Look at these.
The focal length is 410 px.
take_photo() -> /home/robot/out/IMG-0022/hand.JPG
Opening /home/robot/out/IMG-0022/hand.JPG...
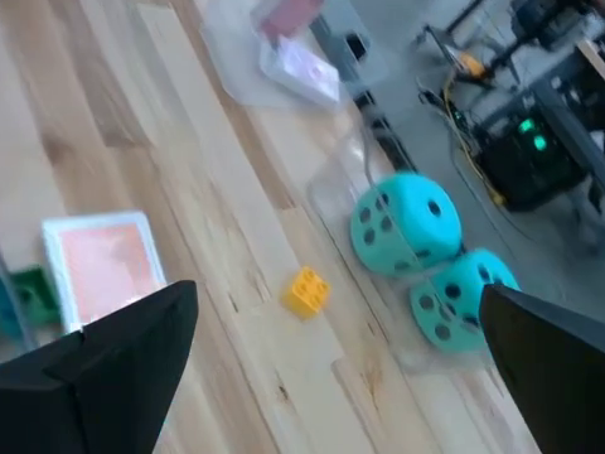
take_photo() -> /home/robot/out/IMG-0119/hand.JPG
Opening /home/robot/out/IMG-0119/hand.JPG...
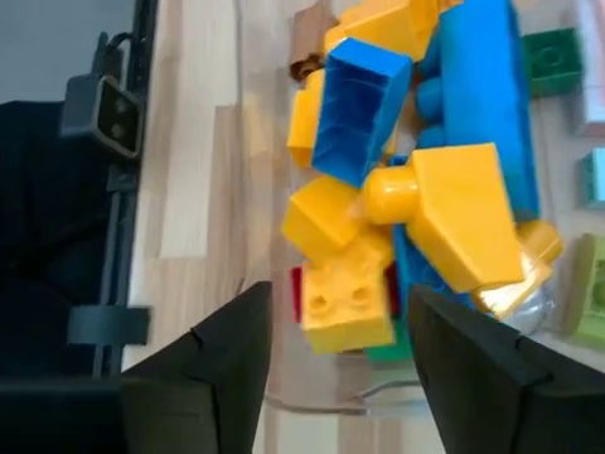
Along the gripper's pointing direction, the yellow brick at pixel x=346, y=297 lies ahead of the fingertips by 0.084 m.
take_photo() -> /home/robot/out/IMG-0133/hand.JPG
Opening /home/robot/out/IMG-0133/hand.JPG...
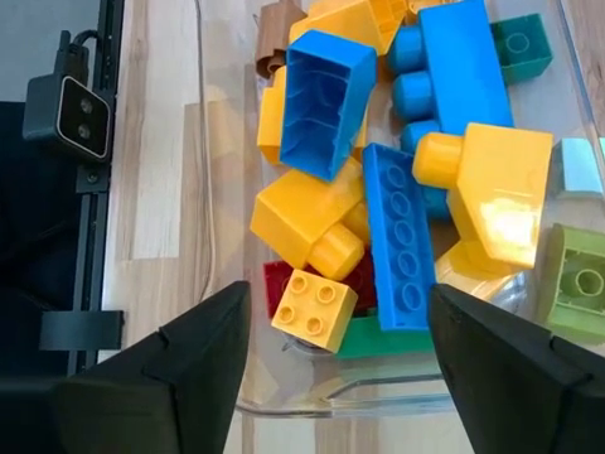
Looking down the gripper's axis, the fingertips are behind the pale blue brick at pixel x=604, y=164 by 0.132 m.
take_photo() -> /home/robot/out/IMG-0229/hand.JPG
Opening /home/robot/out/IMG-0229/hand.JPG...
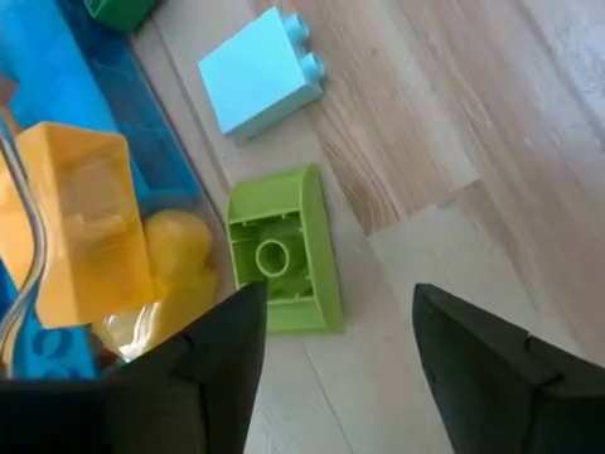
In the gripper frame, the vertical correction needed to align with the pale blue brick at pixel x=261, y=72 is 0.057 m up.
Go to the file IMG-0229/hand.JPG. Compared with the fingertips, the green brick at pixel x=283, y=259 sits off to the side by 0.017 m left.
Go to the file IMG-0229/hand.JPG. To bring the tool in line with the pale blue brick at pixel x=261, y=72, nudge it left.
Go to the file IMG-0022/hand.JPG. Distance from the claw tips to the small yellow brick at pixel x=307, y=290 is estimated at 0.241 m.
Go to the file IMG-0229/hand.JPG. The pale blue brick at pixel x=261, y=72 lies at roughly 0.150 m from the camera.
